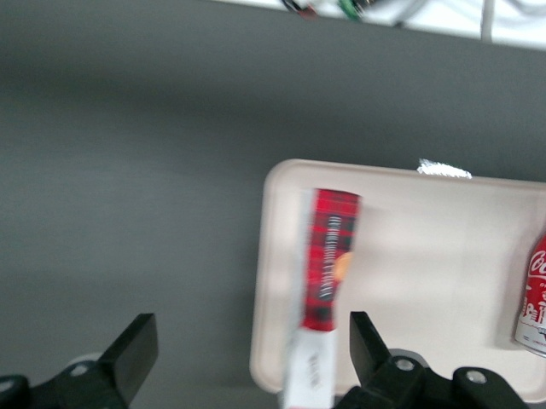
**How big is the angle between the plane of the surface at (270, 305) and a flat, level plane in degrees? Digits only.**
1

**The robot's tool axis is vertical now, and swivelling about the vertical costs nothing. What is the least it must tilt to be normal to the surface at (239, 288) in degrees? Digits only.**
0

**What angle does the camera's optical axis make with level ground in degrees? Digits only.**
86

